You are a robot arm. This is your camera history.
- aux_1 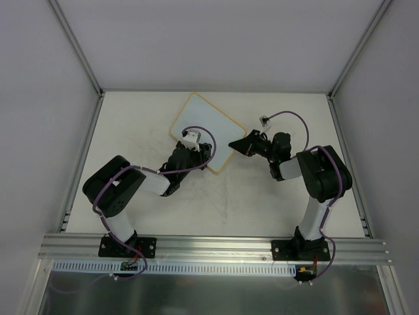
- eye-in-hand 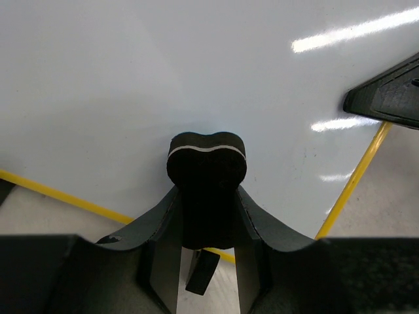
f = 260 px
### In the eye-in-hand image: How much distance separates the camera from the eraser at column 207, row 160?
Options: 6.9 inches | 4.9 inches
4.9 inches

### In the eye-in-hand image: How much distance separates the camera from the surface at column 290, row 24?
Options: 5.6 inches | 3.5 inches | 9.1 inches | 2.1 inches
5.6 inches

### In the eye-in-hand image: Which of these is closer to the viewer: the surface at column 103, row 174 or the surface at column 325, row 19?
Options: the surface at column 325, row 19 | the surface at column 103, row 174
the surface at column 325, row 19

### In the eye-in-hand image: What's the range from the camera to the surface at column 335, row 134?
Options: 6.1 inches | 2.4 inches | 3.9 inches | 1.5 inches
6.1 inches

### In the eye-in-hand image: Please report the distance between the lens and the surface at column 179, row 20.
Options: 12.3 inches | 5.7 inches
5.7 inches

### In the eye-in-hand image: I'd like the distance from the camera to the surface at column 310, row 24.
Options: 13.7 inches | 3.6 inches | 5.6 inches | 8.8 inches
5.6 inches

